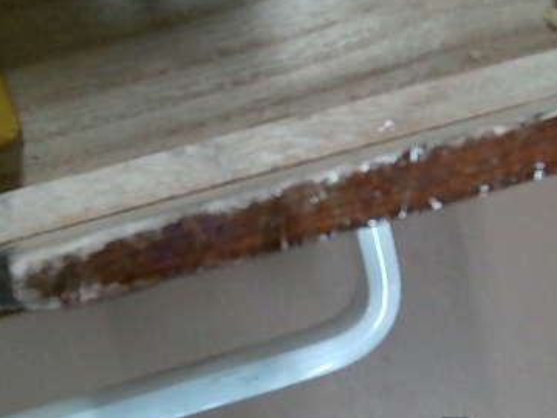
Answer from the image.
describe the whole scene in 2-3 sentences A light wood-grain surface fills the top of the view, bordered by a pale strip and a chipped reddish-brown edge running diagonally across the frame. Below the edge, a shiny whitish bar handle with a rounded bend stands out against a plain greyish-mauve surface. Part of something yellow shows at the left edge, and the image is soft and blurry.
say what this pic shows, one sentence A blurry close-up of what looks like an open wooden drawer, with a worn reddish-brown top edge and a pale bar handle on its front.
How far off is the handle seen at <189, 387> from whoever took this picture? Roughly 0.130 m.
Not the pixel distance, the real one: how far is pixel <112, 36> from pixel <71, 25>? Roughly 0.011 m.
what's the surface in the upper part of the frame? It's a light brown surface with visible wood grain.
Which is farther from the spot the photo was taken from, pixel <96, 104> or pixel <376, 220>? Pixel <96, 104>.
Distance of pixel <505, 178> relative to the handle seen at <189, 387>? Roughly 0.079 m.
